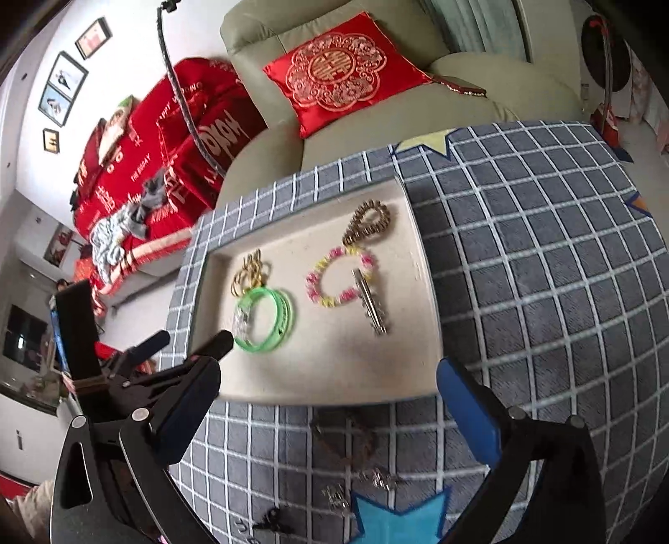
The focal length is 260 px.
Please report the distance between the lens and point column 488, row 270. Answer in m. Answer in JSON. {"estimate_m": 0.195}
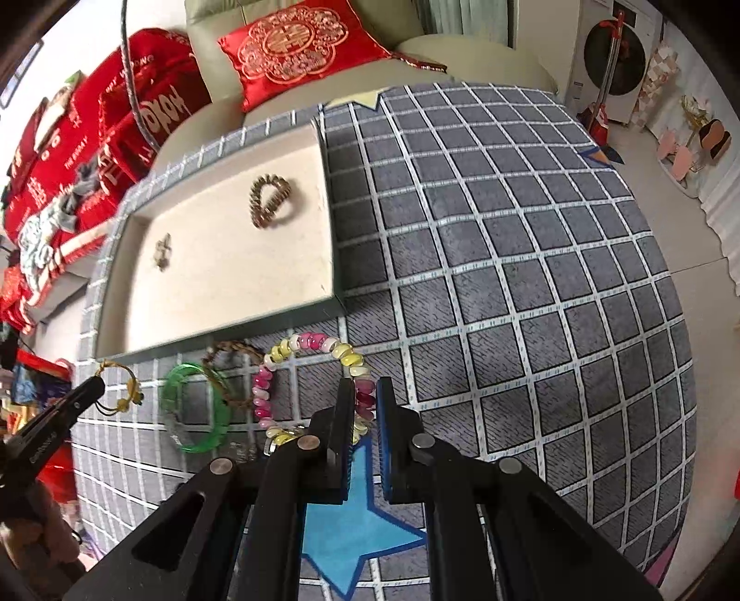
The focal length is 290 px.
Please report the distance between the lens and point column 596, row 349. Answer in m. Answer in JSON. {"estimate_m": 0.153}
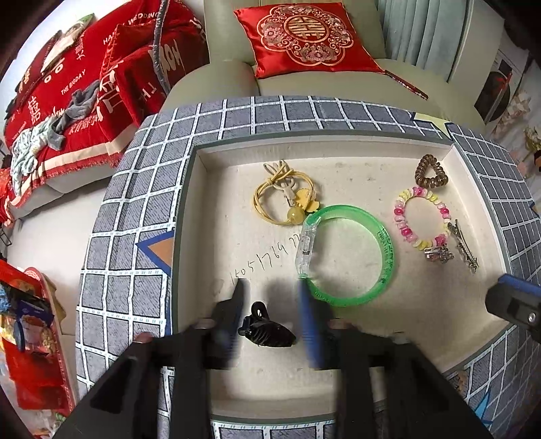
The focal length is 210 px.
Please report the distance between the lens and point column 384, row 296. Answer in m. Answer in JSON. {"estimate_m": 0.135}
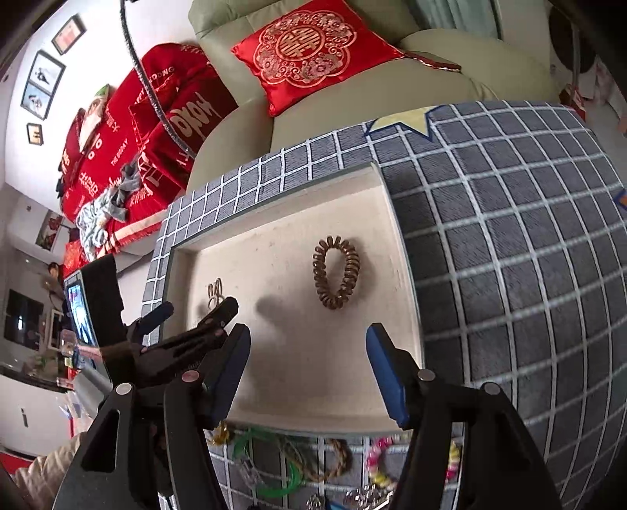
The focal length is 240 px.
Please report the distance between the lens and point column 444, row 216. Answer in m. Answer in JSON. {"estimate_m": 0.180}
